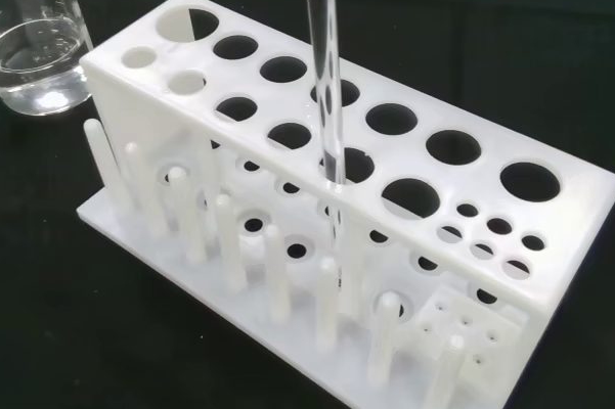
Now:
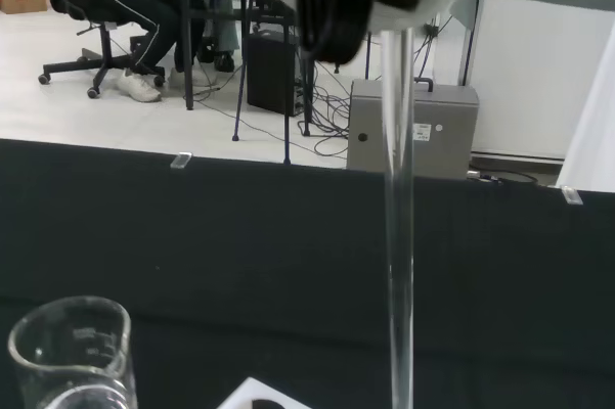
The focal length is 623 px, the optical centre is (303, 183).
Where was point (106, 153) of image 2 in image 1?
out of view
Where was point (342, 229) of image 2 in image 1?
out of view
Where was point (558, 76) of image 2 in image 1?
out of view
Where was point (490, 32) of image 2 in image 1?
out of view
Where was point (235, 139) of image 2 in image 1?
out of view
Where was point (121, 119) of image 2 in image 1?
out of view
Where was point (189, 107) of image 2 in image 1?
out of view
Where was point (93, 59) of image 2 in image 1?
out of view
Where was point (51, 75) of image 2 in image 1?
out of view
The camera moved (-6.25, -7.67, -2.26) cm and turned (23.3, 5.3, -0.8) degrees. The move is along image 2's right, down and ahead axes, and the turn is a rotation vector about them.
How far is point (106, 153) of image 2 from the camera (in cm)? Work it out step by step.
Same point in image 1: out of view, so can't triangulate
Depth ≈ 84.7 cm
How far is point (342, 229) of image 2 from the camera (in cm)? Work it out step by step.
Same point in image 1: out of view, so can't triangulate
Depth ≈ 68.6 cm
